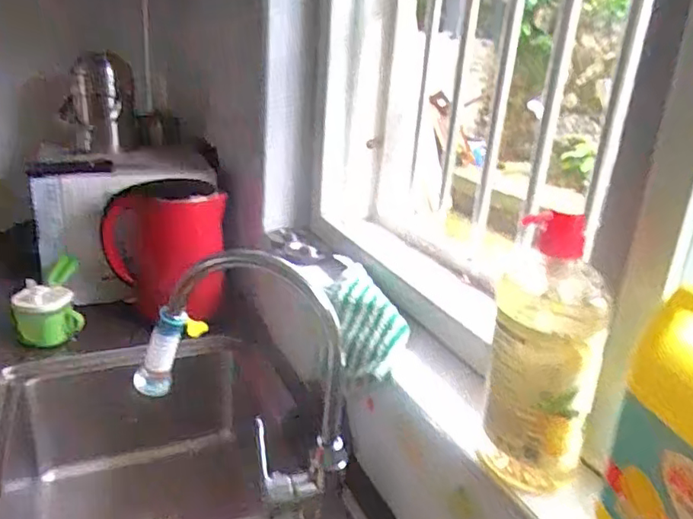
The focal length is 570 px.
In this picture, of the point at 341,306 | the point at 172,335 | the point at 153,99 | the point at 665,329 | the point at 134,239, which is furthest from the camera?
the point at 153,99

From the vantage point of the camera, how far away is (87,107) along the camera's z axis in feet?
4.275

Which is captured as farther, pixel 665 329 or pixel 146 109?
pixel 146 109

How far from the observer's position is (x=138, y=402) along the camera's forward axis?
1001mm

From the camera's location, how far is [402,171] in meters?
1.200

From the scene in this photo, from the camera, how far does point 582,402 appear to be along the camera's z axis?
46.3cm

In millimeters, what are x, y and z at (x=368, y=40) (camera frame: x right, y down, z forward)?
(43, -422, 1089)

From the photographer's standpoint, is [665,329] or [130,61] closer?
[665,329]

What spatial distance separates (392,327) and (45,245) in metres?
0.746

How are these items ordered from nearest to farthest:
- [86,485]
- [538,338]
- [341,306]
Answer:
[538,338] < [341,306] < [86,485]

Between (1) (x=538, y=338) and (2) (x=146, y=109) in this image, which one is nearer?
(1) (x=538, y=338)

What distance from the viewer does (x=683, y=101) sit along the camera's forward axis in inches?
16.49

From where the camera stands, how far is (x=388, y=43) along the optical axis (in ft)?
3.673

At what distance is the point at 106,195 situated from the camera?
41.67 inches

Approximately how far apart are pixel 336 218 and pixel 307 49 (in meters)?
0.359

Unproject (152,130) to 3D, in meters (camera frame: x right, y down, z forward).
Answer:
(-0.500, -0.333, 1.459)

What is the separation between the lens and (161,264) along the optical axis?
1115mm

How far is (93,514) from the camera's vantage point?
94.5 centimetres

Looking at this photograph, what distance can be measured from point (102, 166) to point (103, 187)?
7.3 centimetres

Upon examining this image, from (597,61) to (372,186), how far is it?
21.43 inches

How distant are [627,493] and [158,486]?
0.831 meters

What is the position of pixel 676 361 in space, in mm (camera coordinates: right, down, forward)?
(204, 63, 349)

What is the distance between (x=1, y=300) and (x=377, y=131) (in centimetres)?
108.6
